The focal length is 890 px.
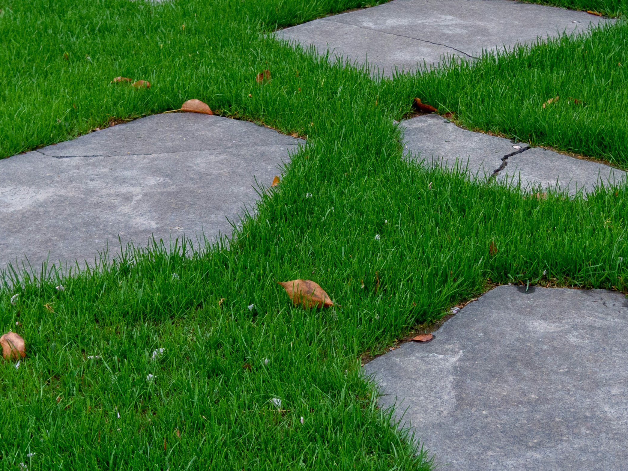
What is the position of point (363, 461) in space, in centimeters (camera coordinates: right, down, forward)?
(8, 38, 152)

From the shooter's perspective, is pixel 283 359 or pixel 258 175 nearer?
pixel 283 359

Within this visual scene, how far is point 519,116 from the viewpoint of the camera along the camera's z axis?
9.04 feet

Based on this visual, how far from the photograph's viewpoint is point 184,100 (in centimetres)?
302

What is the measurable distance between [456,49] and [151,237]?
1.71m

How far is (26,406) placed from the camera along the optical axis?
5.47 ft

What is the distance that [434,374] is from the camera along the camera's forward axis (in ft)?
5.79

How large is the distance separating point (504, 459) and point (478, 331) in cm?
40

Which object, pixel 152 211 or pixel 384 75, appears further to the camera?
pixel 384 75

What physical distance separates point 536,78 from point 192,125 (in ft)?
3.81

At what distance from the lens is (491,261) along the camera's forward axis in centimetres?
206

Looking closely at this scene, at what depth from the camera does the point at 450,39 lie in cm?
353

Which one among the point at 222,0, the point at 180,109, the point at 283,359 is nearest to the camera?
the point at 283,359

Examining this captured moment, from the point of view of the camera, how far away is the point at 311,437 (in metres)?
1.59

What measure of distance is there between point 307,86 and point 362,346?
54.5 inches

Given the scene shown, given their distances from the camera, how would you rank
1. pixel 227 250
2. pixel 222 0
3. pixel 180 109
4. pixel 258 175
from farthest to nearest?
pixel 222 0
pixel 180 109
pixel 258 175
pixel 227 250

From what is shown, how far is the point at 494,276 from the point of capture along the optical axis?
206cm

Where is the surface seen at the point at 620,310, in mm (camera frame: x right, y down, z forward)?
(667, 163, 1925)

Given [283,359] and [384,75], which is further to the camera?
[384,75]

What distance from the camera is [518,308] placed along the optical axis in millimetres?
1952

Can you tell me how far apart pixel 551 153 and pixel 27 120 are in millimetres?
1612

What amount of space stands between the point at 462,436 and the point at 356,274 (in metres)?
0.54

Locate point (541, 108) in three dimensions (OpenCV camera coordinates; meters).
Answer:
(0.72, -0.40, 2.76)
